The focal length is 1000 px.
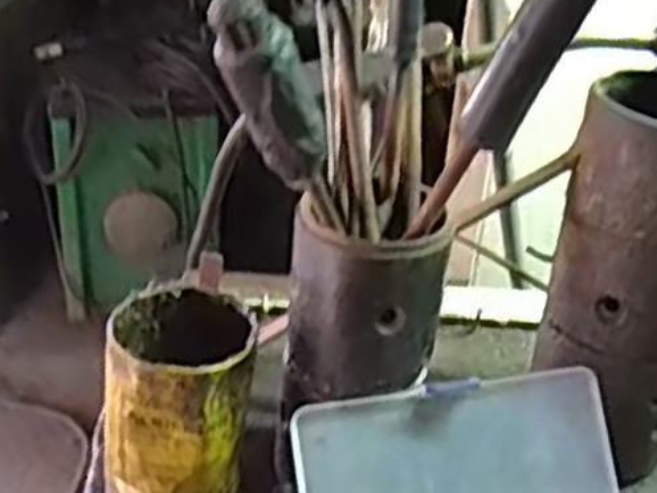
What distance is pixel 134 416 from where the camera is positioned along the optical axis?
19.94 inches

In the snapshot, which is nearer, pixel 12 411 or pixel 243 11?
pixel 243 11

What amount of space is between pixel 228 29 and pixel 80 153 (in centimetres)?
174.0

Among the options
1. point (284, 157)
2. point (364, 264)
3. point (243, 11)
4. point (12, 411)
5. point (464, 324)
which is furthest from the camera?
point (12, 411)

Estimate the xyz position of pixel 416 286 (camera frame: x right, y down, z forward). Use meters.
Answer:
(0.044, 0.020, 0.498)

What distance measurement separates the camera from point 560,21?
434mm

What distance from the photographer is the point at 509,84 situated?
448 mm

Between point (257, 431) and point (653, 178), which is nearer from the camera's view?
point (653, 178)

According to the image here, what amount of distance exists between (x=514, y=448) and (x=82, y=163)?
5.507 feet

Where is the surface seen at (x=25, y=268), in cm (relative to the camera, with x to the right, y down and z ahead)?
(-69.3, 5.0, 231.2)

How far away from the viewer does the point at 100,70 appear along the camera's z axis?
2.33 meters

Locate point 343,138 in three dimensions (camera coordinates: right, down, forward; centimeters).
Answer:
(0.8, -5.7, 52.5)

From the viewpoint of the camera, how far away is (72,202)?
212.0 cm

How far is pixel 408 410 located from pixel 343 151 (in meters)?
0.14

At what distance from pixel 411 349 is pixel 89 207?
1.72 m

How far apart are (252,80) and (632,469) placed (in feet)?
1.12

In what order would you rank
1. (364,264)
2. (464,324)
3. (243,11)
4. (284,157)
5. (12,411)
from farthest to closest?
1. (12,411)
2. (464,324)
3. (364,264)
4. (284,157)
5. (243,11)

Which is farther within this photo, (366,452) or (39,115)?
(39,115)

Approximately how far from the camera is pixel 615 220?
0.52 m

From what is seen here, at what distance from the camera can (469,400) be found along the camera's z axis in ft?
1.77

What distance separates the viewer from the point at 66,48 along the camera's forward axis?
7.537 feet

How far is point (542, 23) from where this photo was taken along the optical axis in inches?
17.14

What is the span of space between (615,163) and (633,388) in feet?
0.45
